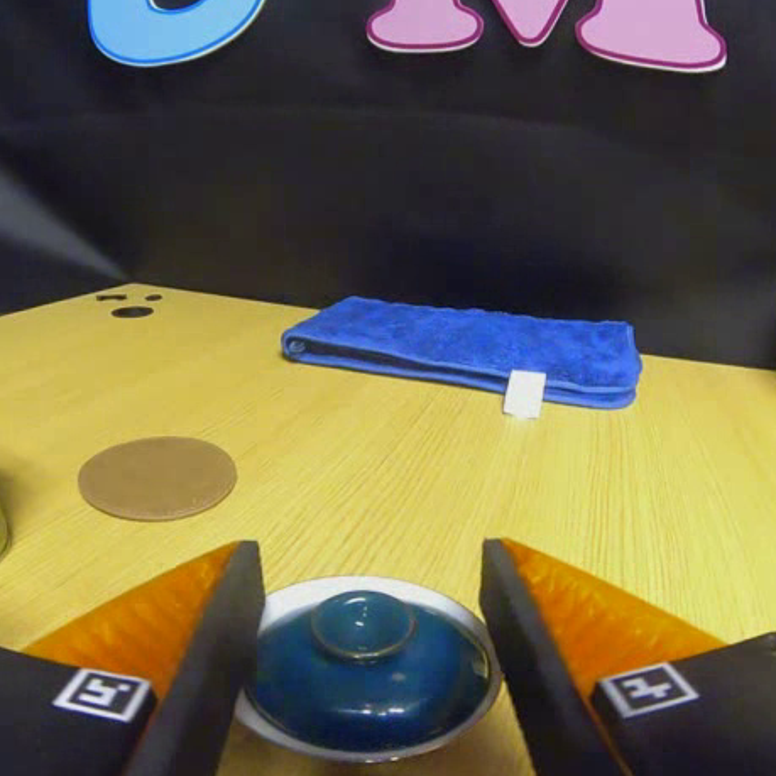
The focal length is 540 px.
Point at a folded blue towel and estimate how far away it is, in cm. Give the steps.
Position in the image: (467, 349)
Opposite edges: (283, 335), (640, 368)
Span in pixels = sqrt((640 - 283)^2 + (368 - 335)^2) = 359 px
Physical span ≈ 36.3 cm
Depth = focal length * physical span / span in pixels = 540 * 36.3 / 359 = 54.6 cm
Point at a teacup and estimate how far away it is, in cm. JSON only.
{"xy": [366, 665], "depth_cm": 10.5}
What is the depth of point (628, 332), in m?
0.57
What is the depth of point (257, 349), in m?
0.57
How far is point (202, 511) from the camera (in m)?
0.27
